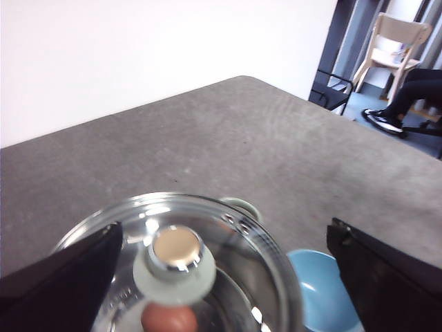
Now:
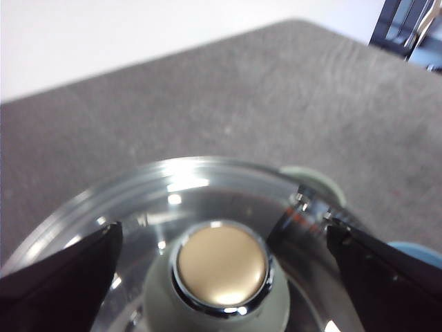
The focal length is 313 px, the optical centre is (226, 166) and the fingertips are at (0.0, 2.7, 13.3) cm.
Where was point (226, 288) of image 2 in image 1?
[178, 258]
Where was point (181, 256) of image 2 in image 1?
[154, 244]
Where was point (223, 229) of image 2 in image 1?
[178, 231]
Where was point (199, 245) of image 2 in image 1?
[165, 238]
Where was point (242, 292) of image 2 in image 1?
[186, 260]
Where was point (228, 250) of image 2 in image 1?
[180, 241]
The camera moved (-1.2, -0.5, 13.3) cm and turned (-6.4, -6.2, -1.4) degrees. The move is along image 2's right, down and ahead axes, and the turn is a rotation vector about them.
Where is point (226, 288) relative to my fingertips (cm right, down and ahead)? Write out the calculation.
In image 1: (178, 258)
Lens distortion: small
With the camera's turn undone = (178, 258) rotated by (6.4, 6.2, 1.4) degrees = (211, 220)
Shift in y = 220 − 288 = -68 px
Pixels from centre = 220 − 166 = 54 px
Depth = (focal length × move down − pixels from centre × move ahead) / shift = (313 × (-0.5) − 54 × 13.3) / (-68) = (-156.5 − 718.2) / (-68) = -874.7 / (-68) = 12.9 cm
Right of the camera = (x − centre x) × depth / focal length = (226 − 226) × 12.9 / 313 = 0.0 cm
Down from the camera = (y − centre y) × depth / focal length = (288 − 166) × 12.9 / 313 = 5.0 cm
From the fingertips = (right, down, depth) − fingertips = (0.0, 5.0, 12.9) − (0.0, 2.7, 13.3) = (0.0, 2.3, -0.4) cm
If I closed now, would that point be between the fingertips? no
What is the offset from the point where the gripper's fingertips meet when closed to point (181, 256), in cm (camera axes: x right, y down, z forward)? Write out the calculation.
In image 1: (154, 244)
Lens distortion: small
With the camera's turn undone = (154, 244) rotated by (6.4, 6.2, 1.4) degrees = (189, 205)
Shift in y = 205 − 256 = -51 px
Pixels from centre = 205 − 166 = 39 px
Depth = (focal length × move down − pixels from centre × move ahead) / shift = (313 × (-0.5) − 39 × 13.3) / (-51) = (-156.5 − 518.7) / (-51) = -675.2 / (-51) = 13.2 cm
Right of the camera = (x − centre x) × depth / focal length = (181 − 226) × 13.2 / 313 = -1.9 cm
Down from the camera = (y − centre y) × depth / focal length = (256 − 166) × 13.2 / 313 = 3.8 cm
From the fingertips = (right, down, depth) − fingertips = (-1.9, 3.8, 13.2) − (0.0, 2.7, 13.3) = (-1.9, 1.1, -0.1) cm
If I closed now, would that point be between the fingertips? maybe
